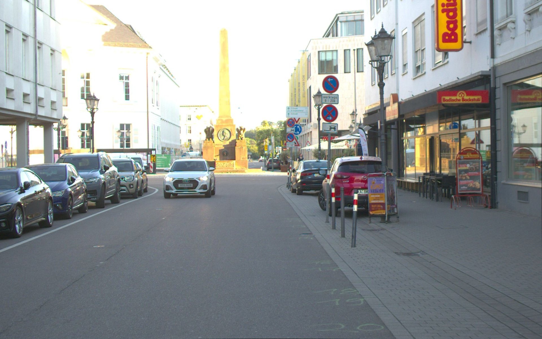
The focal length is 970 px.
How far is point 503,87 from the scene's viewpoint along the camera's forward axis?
85.2 ft

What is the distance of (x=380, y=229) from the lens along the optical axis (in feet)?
69.0

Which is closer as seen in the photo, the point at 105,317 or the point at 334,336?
the point at 334,336

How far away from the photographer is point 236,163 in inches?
3037

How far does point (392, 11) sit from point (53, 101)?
17.9m

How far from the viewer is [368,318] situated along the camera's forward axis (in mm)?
9235

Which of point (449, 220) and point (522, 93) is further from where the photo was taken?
point (522, 93)

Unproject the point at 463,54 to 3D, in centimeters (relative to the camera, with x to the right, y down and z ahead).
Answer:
(629, -359, 3138)

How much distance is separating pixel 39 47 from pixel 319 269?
3637 cm

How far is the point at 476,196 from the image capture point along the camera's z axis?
26534 mm

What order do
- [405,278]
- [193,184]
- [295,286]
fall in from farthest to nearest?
[193,184], [405,278], [295,286]

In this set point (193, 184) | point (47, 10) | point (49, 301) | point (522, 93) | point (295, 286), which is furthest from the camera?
point (47, 10)

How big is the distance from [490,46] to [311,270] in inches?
638

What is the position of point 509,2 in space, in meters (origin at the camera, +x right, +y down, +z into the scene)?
(6.32, -4.26, 25.38)

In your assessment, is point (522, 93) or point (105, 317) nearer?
point (105, 317)

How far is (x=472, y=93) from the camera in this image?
2609cm

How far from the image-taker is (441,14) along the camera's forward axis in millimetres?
35162

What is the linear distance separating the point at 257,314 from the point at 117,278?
136 inches

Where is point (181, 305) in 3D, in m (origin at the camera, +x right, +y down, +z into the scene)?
(-0.91, 1.44, 10.08)

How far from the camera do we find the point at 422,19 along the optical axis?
3934 cm

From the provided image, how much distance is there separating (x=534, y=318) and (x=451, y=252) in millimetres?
6393

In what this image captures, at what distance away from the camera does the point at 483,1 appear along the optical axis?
28222 millimetres

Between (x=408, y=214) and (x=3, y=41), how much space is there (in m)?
22.3
